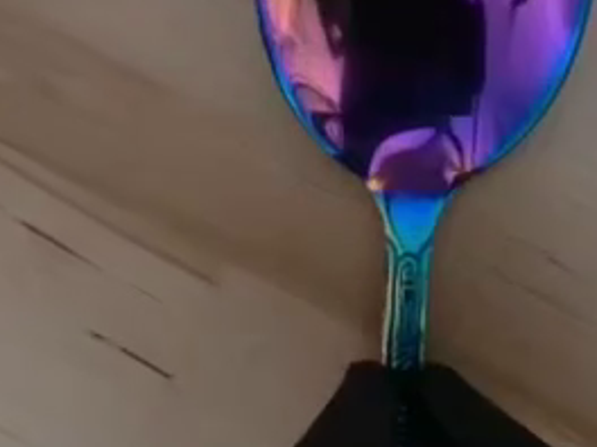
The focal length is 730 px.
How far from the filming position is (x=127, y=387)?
0.103m

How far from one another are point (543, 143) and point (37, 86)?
68mm

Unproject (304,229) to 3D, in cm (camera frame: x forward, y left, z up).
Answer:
(9.8, -0.1, -0.1)

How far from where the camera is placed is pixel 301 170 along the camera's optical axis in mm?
98

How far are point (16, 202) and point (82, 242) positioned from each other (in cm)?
1.1

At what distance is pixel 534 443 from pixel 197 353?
0.155ft

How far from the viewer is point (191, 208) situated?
0.330 feet

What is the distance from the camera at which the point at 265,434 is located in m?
0.100

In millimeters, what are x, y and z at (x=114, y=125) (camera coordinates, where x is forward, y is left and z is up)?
(102, 25, 13)

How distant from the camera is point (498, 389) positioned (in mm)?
95

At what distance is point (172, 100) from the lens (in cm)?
10.0

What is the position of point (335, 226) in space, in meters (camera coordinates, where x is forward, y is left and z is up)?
(0.098, -0.005, -0.001)

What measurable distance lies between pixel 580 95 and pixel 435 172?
0.84 inches

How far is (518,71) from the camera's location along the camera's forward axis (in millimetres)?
88

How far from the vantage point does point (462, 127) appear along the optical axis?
90mm

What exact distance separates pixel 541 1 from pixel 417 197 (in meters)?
0.027

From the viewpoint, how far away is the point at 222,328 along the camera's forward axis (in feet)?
0.329
